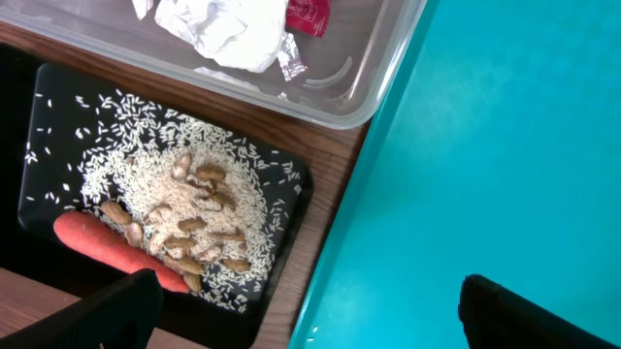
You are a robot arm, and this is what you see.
Input: how far ahead of the gripper tips is the black tray at [37, 257] along its axis
No need to be exact. Reply in plain English.
Output: The approach-axis offset between the TCP and the black tray at [37, 257] is 162 millimetres.
Input: From the wrist camera, does the carrot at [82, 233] show up left or right of the gripper? Reply in plain English.
Output: From the hand's current position, the carrot is to the left.
Input: Determine the left-right offset of the black tray at [37, 257] from the fingertips. No need to be exact. Reply in plain English.
Output: I need to move sideways to line up with the black tray at [37, 257], and the move is 262 millimetres left.
Input: Lateral shift needed to align the end effector with the teal tray at [483, 192]? No need to be exact. Reply in plain English.
Output: Compared with the fingertips, the teal tray at [483, 192] sits off to the side by 142 millimetres right.
Input: How far ahead of your fingertips is the teal tray at [483, 192], counting only the way the gripper faces? No need to be exact. Reply in plain English.
Output: Along the gripper's pointing direction, the teal tray at [483, 192] lies ahead of the fingertips by 156 millimetres.
Input: How far forward, along the gripper's axis, is the carrot from the tips of the jaws? No need to be exact. Reply in plain English.
Output: For the fingertips to be even with the carrot, the arm must advance 156 millimetres.
